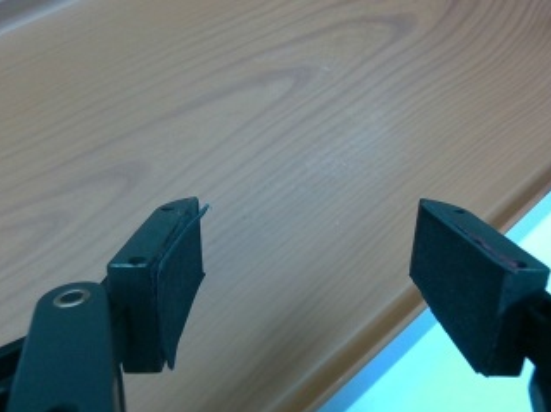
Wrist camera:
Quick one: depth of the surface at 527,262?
~7.0 centimeters.
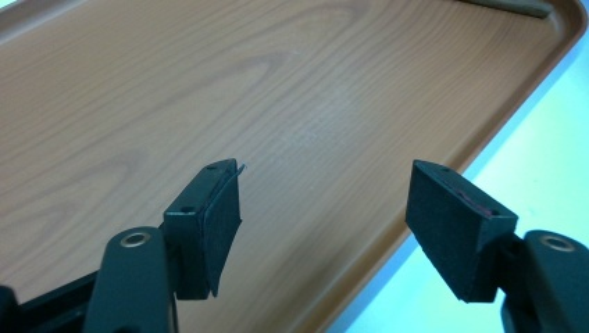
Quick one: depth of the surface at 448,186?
~8.2 centimeters.
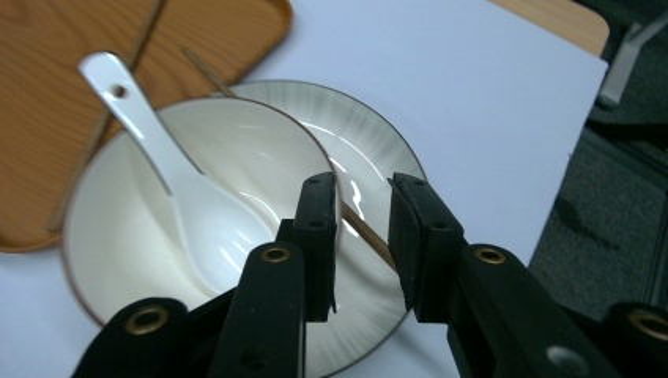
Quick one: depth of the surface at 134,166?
~15.9 centimeters.
